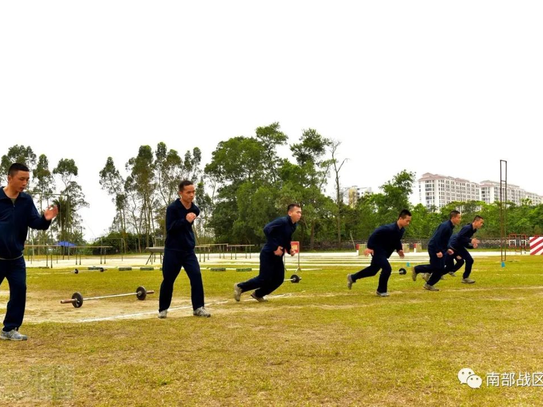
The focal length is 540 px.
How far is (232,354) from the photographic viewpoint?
5513 mm

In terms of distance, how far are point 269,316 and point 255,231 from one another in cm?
6431

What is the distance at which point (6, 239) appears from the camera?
680 cm

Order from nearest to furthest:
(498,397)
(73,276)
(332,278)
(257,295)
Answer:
(498,397) → (257,295) → (332,278) → (73,276)

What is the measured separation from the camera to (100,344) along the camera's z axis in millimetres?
6075

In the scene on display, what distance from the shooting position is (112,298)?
12100mm

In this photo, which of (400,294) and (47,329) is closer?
(47,329)

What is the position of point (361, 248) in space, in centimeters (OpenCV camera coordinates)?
(912, 457, 5465)

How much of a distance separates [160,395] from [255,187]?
73.7m

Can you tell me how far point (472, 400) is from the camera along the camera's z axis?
3869 millimetres

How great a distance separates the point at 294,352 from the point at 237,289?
5.35 meters

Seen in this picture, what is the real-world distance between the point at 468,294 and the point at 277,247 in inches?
173

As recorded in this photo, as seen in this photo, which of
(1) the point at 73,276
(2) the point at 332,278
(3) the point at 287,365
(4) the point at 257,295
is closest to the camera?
(3) the point at 287,365

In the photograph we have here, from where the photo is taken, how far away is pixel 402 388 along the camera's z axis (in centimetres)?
417

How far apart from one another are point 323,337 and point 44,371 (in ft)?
10.2

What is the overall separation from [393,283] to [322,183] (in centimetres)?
6347

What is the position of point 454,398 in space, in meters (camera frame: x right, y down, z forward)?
(1.32, 1.41, 3.92)

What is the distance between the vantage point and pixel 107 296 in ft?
34.5

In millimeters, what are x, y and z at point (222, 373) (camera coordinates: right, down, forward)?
(-427, 1483, 4680)

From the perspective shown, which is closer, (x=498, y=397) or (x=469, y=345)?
(x=498, y=397)

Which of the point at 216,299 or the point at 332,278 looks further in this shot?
the point at 332,278

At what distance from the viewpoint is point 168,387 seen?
168 inches

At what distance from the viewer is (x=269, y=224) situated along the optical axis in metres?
10.7
